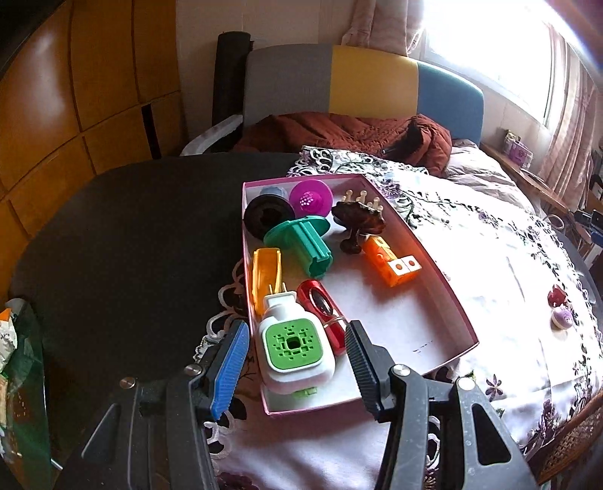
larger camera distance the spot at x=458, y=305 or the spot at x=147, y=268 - the spot at x=147, y=268
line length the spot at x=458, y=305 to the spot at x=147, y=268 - 35 cm
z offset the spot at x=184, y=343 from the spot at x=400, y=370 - 12 cm
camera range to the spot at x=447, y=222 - 32 cm
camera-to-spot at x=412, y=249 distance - 25 cm
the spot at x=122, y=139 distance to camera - 70 cm
